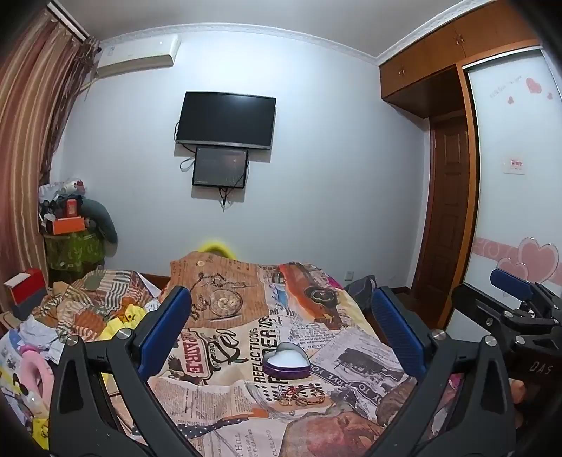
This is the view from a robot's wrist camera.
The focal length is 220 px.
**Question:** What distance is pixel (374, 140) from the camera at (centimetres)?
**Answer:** 176.7 cm.

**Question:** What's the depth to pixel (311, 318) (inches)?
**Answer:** 30.3 in.

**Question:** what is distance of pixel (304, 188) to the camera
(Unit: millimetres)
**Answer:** 1702 mm.

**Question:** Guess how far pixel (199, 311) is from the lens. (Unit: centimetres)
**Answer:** 68.0 cm.

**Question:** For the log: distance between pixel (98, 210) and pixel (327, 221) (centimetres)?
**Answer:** 185.9 cm.

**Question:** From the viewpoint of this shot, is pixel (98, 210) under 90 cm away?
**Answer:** Nope.

